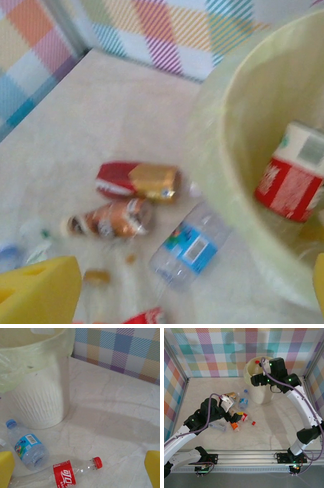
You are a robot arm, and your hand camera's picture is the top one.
> Say how far the tool tip is from the bin at (228, 126).
0.141 m.
> How far do the arm's fingertips sit from the red-labelled bottle at (303, 166)?
0.214 m.
